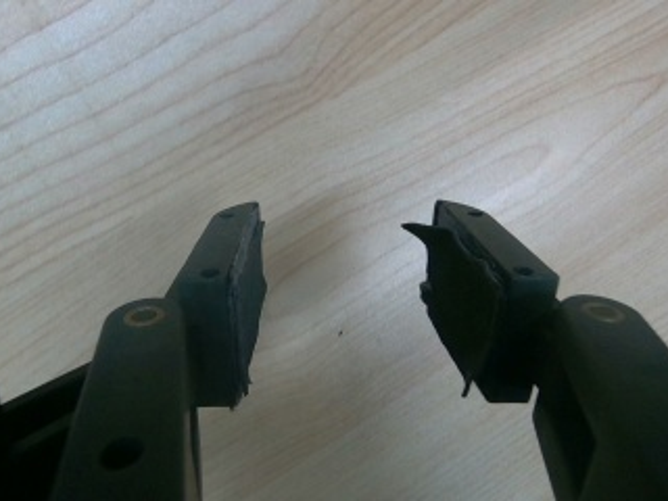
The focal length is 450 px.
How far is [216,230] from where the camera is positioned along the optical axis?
9.5 cm

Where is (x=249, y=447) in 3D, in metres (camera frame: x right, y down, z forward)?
(-0.026, 0.061, 0.139)

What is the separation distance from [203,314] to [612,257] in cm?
14.0

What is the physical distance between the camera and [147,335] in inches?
2.76

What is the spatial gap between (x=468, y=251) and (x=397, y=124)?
0.205 ft

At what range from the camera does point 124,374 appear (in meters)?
0.062

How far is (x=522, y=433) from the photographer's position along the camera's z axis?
154 millimetres

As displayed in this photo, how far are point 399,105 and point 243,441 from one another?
0.373ft

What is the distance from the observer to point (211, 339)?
7.9 cm

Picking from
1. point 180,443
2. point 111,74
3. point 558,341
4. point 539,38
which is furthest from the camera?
point 539,38

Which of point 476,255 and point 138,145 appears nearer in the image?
point 476,255

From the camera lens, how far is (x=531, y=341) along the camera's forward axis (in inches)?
3.11

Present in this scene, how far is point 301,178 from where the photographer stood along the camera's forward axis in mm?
135

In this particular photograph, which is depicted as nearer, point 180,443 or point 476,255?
point 180,443

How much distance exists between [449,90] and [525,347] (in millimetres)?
90

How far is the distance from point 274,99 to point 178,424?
10.2cm

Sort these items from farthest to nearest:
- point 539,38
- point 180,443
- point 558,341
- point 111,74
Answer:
point 539,38 → point 111,74 → point 558,341 → point 180,443

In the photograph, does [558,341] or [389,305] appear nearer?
[558,341]

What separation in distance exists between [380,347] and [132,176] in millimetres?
91

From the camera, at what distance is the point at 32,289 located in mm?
124

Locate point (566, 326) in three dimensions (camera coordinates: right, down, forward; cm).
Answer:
(3.6, 1.2, 7.2)

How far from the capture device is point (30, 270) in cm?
12.4

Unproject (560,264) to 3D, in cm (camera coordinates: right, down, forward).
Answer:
(7.5, 0.5, 15.2)
